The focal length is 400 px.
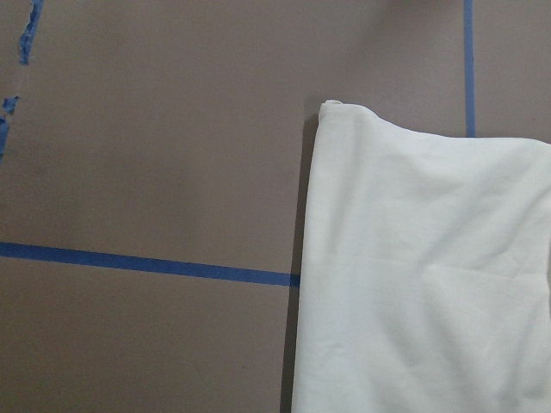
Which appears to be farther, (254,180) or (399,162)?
(399,162)

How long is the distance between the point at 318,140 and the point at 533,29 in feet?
0.950

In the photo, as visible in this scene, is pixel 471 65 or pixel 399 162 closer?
pixel 399 162

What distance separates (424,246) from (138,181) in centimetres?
24.2

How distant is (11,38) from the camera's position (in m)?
0.315

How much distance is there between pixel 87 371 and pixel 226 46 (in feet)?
0.916

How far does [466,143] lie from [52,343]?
0.384 meters

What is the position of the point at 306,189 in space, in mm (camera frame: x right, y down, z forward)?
(26, -16, 338)

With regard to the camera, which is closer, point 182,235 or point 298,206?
point 182,235

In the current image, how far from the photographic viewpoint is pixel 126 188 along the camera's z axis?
0.308 m

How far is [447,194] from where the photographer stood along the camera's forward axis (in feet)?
1.186

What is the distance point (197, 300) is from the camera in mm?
301

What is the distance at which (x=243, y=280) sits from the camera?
1.020 feet

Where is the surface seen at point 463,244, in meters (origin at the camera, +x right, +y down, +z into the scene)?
(0.165, 0.032, 0.353)

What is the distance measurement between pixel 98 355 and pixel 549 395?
0.368 meters

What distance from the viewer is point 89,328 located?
283 mm

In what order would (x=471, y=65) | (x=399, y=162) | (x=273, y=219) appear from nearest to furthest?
(x=273, y=219) < (x=399, y=162) < (x=471, y=65)

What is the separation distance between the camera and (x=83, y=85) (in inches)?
12.54

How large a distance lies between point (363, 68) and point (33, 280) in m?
0.326

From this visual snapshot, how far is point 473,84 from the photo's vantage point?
0.397 meters

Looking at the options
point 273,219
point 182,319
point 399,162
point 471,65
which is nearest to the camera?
point 182,319

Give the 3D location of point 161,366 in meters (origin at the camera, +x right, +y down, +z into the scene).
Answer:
(-0.082, 0.113, 0.287)

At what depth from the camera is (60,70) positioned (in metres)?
0.317
